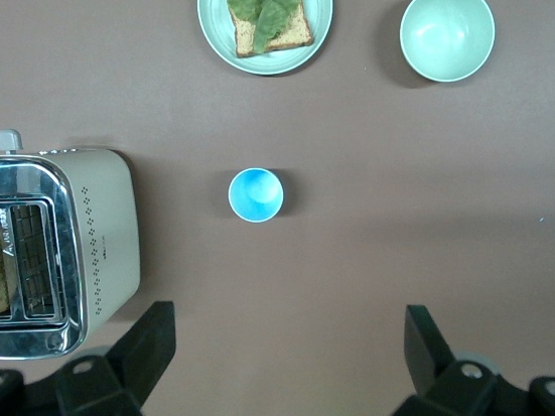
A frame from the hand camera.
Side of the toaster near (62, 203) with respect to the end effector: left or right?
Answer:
left
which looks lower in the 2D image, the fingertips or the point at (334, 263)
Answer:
the fingertips
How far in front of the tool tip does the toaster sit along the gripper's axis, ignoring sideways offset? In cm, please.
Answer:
28.4
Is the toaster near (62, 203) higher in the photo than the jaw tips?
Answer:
yes
